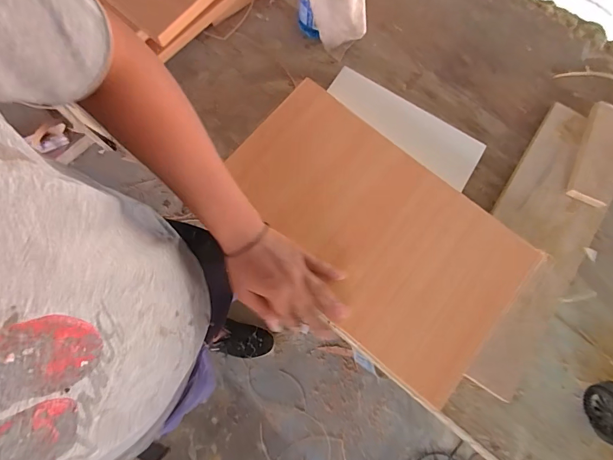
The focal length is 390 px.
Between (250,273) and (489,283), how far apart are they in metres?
0.301

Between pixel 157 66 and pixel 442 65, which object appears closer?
pixel 157 66

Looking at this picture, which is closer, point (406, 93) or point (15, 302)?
point (15, 302)

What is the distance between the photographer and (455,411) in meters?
0.485

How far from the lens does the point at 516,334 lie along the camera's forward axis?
495 millimetres

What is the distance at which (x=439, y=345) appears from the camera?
46.4cm

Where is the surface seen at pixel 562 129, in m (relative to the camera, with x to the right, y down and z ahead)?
(0.381, -0.149, 0.566)

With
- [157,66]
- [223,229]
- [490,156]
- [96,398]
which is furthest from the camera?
[490,156]

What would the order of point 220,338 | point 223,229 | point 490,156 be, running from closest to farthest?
point 223,229
point 490,156
point 220,338

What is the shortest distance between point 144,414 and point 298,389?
94.5 centimetres

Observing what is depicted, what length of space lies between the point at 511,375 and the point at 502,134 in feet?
1.131

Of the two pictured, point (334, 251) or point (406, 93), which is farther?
point (406, 93)

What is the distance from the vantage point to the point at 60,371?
0.239 metres

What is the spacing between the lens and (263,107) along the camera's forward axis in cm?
57.6

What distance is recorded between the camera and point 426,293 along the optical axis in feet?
1.587

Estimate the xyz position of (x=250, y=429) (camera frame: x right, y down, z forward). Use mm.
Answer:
(-181, 645, 1245)

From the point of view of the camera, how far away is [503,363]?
490mm

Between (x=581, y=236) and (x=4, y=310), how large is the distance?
63.0cm

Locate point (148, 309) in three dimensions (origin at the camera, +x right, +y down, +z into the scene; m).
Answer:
(-0.133, 0.067, 0.328)

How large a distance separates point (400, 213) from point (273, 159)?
185 mm

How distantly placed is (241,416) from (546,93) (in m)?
1.212

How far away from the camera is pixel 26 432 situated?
22.4 cm

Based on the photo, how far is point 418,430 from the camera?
1223mm
